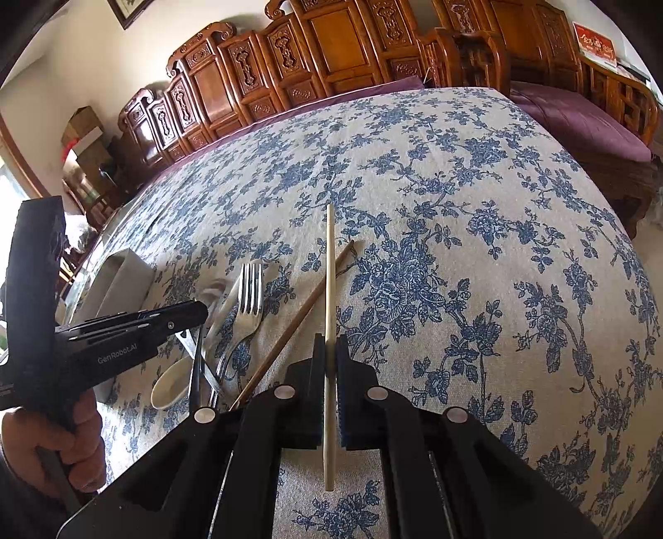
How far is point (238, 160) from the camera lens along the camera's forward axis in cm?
42.3

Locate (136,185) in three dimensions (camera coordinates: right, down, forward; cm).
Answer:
(-148.3, -72.1, 144.9)

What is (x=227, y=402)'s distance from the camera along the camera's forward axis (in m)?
0.154

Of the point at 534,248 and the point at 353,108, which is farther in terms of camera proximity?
the point at 353,108

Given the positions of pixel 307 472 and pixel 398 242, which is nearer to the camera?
pixel 307 472

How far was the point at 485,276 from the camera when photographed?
0.144 metres

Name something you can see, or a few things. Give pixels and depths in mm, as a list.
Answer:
- pale chopstick (330,290): 147 mm

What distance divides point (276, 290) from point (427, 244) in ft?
0.393

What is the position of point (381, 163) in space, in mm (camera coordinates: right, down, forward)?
(57, -127, 255)

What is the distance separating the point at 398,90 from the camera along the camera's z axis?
706 mm

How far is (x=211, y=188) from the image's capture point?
39.2 centimetres

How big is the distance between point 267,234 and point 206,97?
135.9cm

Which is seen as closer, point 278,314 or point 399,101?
point 278,314

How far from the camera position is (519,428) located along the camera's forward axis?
0.088 meters

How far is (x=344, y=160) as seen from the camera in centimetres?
28.4

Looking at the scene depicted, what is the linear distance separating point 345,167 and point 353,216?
9.2 centimetres

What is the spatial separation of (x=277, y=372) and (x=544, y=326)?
0.172 meters

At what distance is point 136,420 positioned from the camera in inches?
6.59
